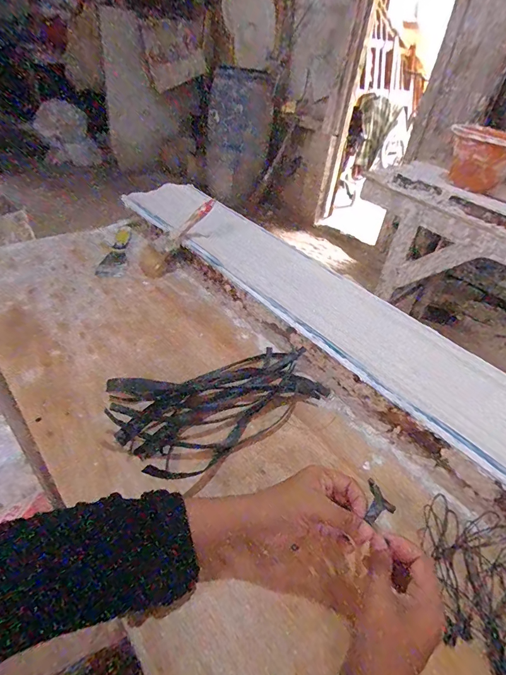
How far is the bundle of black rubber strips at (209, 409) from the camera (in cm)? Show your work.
Edge pixels: (114, 435), (330, 393)
Real span ≈ 31.0 cm
Span in pixels = √((330 - 114)² + (435 - 393)²) = 220 px
Focal length ≈ 370 px
Distance from the camera = focal length · real span / span in pixels = 370 · 31.0 / 220 = 52.1 cm
